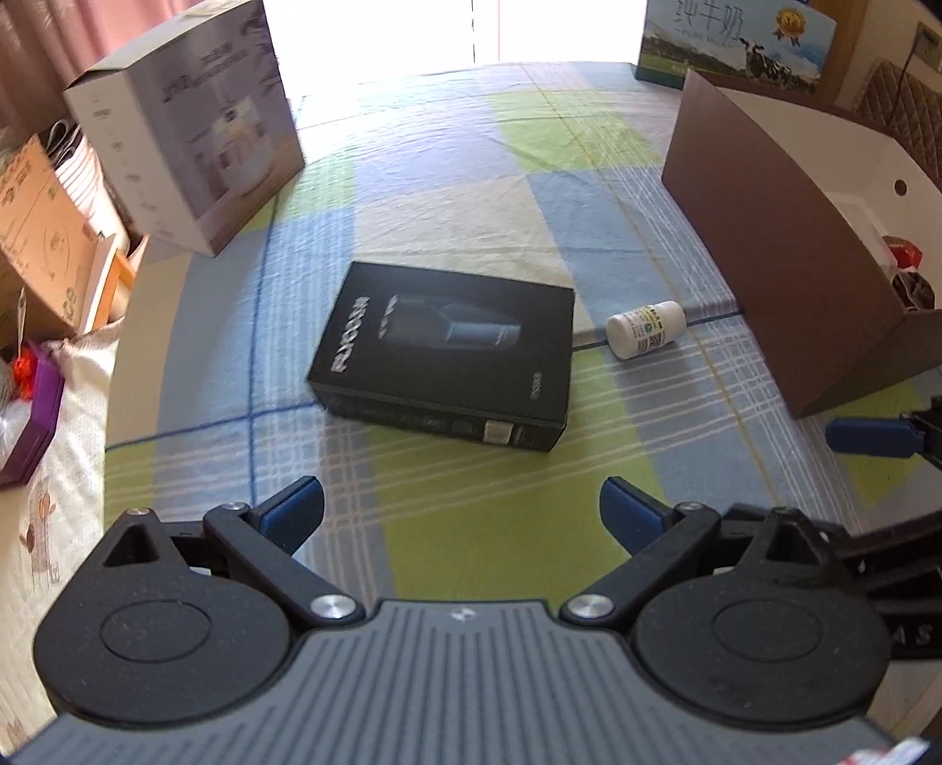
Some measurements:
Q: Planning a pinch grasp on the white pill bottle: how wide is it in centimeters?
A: 2.7 centimetres
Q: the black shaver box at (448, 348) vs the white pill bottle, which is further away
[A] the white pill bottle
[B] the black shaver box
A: [A]
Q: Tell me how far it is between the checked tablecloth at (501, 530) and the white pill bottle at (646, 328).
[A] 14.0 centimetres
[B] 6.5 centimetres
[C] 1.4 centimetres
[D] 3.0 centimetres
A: [A]
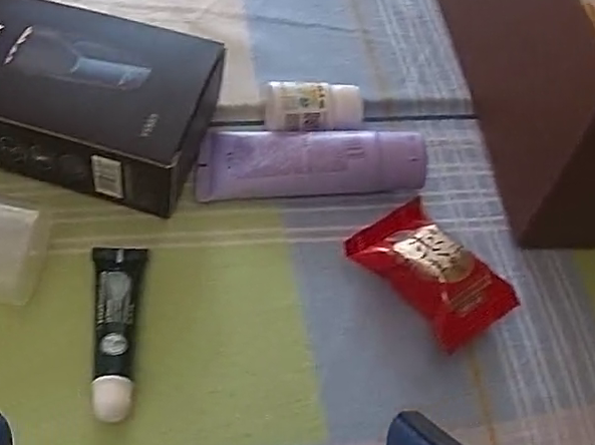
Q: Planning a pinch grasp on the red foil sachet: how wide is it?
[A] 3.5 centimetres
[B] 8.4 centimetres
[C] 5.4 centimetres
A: [A]
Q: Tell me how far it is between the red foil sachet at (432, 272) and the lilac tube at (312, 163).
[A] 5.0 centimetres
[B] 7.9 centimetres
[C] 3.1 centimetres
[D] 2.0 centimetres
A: [B]
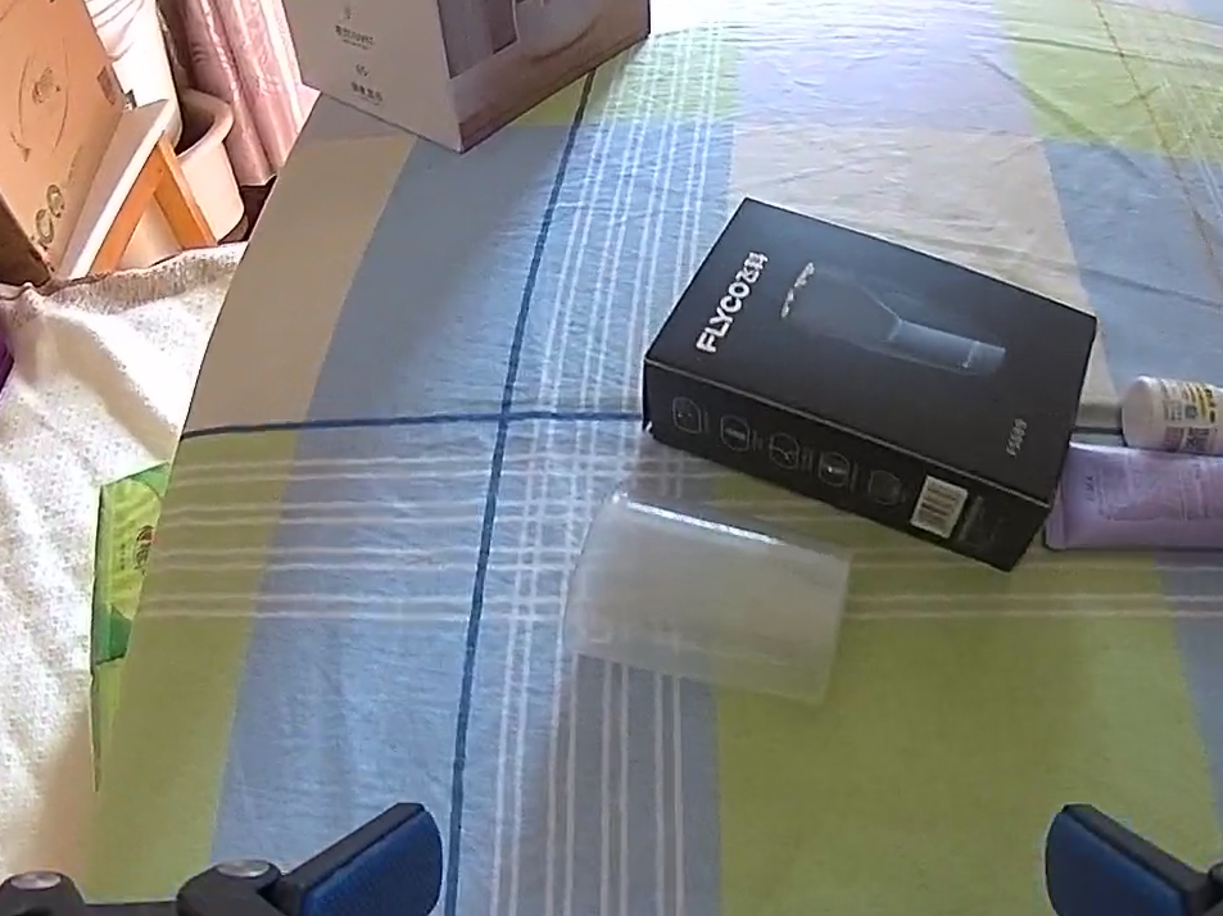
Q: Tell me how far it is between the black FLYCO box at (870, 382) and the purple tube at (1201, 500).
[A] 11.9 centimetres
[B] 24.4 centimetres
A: [A]
